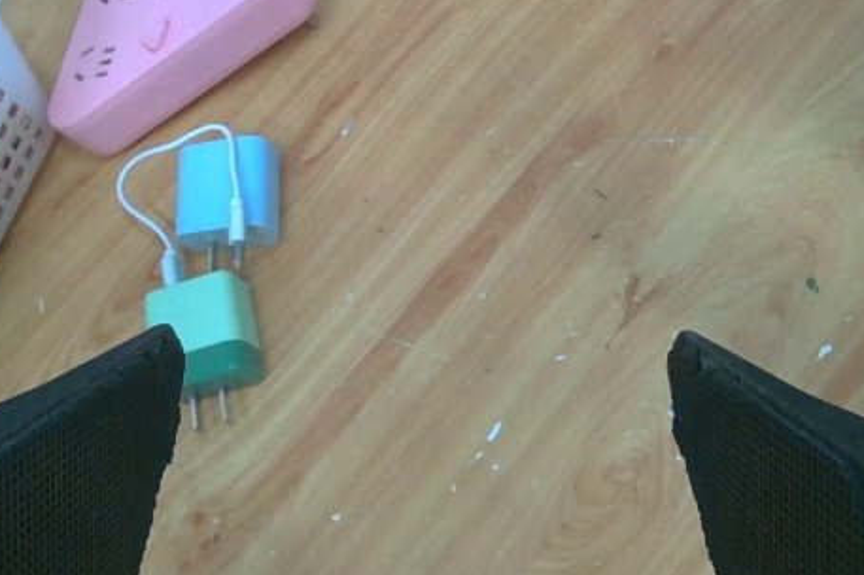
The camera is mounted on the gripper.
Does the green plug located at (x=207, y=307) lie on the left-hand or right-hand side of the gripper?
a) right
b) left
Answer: b)
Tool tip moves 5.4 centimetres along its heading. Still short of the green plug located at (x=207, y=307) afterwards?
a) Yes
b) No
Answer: a)
